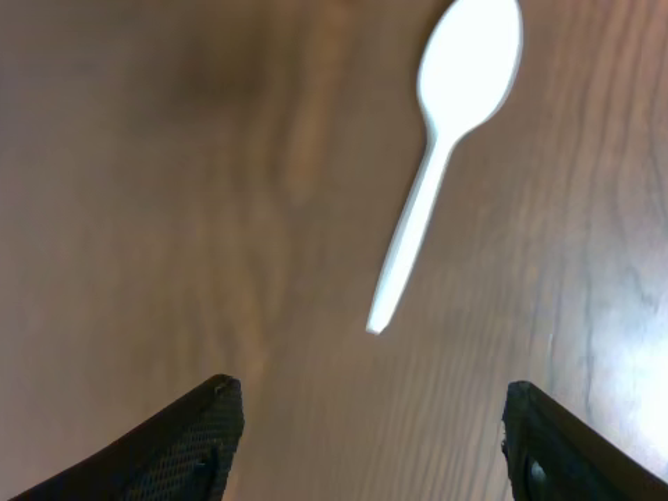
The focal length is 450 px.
[request] depth of the surface at (451, 255)
(in inches) Round it. Use a full sentence.
[reply] The distance from the camera to the surface at (451, 255) is 9 inches.
[request] What is the Euclidean distance between the surface at (451, 255) and the surface at (112, 411)? (in inches) Round it. Use a full sentence.
[reply] Going straight from the surface at (451, 255) to the surface at (112, 411) covers 9 inches.
[request] So how far away from us is the surface at (287, 285) in this picture? (in inches) Round it. Use a full sentence.
[reply] In camera coordinates, the surface at (287, 285) has a depth of 10 inches.
[request] What's the camera depth reading for the surface at (61, 408)? (in inches) Round it. Use a full sentence.
[reply] The distance from the camera to the surface at (61, 408) comes out to 12 inches.
[request] How far off is the surface at (98, 60) from whoever took this picture? (in inches) Round it. Tell me briefly.
[reply] The depth at the surface at (98, 60) is 10 inches.
[request] How far away from the viewer does the surface at (112, 411) sit? (in inches) Round it. Use a full sentence.
[reply] From the lens, the surface at (112, 411) is about 12 inches away.
